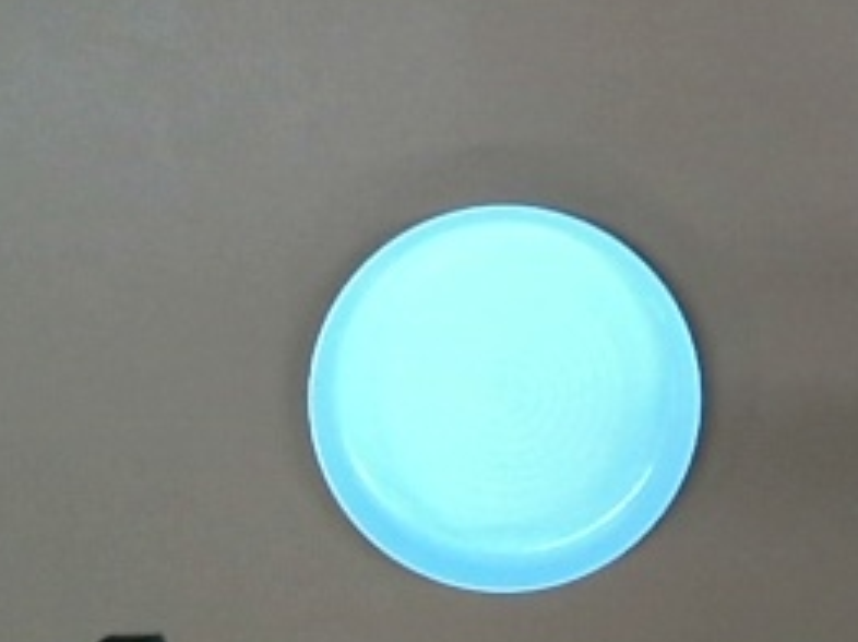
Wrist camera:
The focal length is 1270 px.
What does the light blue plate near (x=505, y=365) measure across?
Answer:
185 millimeters
